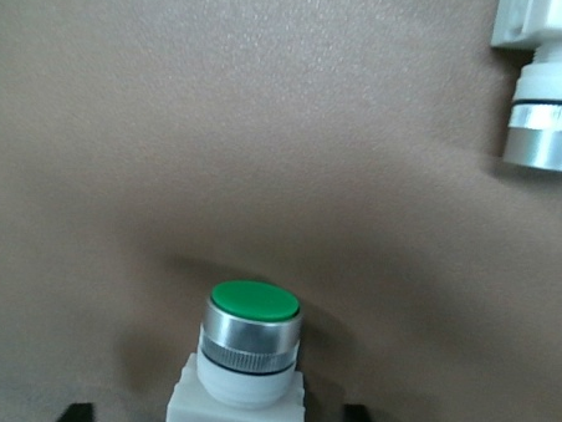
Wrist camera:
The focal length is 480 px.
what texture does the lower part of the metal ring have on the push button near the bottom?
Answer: it has fine vertical ridges all around it.
If I'm looking through this camera, how far away is the green button @ [238, 412]?
Answer: ~5 inches
distance camera the spot at [70, 413]
Answer: ~5 inches
What's the distance to the spot at [121, 359] from the camera position?
Answer: ~6 inches
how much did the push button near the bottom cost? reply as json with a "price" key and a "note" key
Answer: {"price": null, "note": "can't tell the price from a photo"}
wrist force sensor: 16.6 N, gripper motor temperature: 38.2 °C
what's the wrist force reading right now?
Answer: 16.6 N
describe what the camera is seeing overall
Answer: a push button with a green top, a silver metal ring and a white base sits near the bottom of the view on a brownish surface. part of another white and silver piece shows in the top right corner. two dark tips poke in at the bottom edge.
What is the distance between the camera and the spot at [19, 163]?
Answer: ~5 inches
